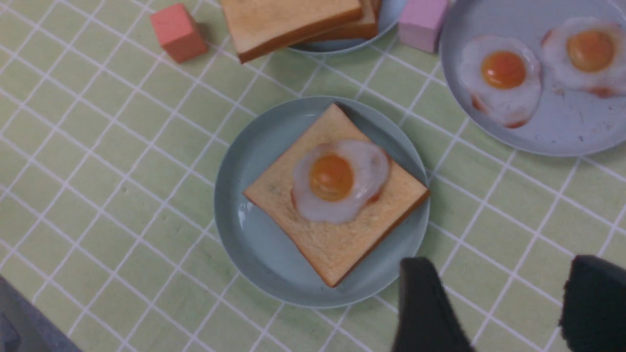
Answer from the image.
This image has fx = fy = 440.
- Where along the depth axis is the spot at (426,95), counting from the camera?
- 412 mm
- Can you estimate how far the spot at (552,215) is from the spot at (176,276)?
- 331 mm
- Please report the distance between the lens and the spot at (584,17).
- 403 mm
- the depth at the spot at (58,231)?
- 426 mm
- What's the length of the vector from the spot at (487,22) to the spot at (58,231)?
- 450 mm
